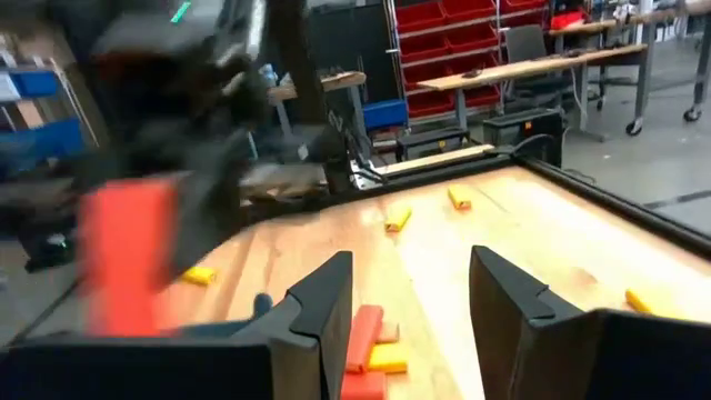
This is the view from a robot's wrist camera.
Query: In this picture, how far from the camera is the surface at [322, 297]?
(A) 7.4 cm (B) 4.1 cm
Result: A
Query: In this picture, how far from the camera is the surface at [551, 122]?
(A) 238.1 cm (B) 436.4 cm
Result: A
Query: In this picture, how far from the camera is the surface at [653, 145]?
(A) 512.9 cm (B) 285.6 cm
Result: B
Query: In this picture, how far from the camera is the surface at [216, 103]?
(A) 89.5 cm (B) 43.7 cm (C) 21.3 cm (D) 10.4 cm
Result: C
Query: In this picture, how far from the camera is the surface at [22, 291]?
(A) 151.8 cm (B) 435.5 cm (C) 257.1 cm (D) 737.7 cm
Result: C
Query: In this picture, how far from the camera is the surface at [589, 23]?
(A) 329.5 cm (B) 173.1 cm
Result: A
